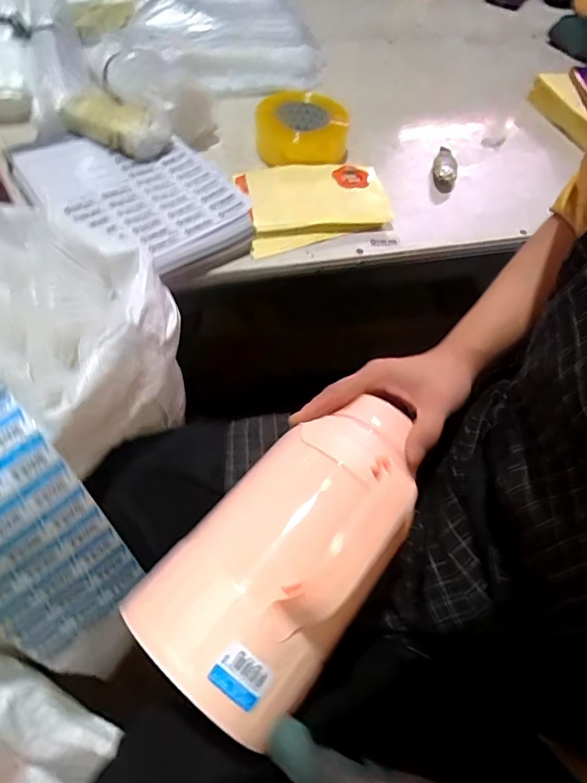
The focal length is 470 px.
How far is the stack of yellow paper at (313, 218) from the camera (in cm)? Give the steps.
Edge pixels: (251, 216), (381, 183)
Physical span ≈ 18.3 cm
Span in the image = √((381 − 251)² + (216 − 183)²) = 134 px
Depth = focal length × physical span ÷ span in the image = 470 × 18.3 ÷ 134 = 64.2 cm
